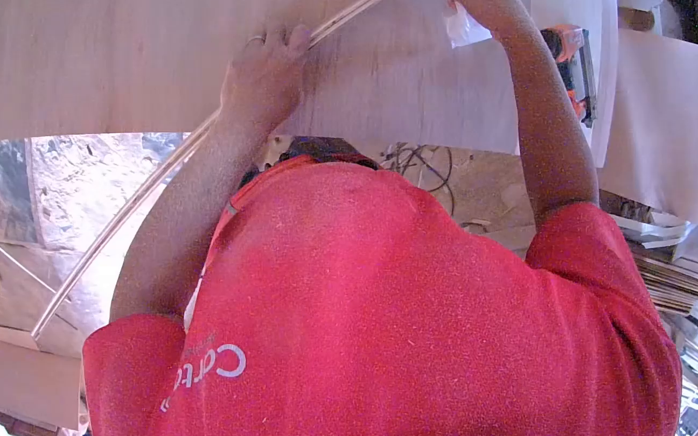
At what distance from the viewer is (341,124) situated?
449mm

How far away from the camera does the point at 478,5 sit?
31.9 cm

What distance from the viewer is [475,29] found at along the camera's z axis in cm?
35.3

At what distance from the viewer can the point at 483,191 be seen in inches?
70.73

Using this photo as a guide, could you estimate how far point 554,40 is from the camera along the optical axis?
43.1 centimetres

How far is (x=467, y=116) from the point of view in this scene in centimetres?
50.2

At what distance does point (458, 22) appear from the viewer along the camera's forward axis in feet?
1.173

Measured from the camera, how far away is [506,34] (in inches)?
12.22

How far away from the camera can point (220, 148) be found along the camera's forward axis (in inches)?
12.30
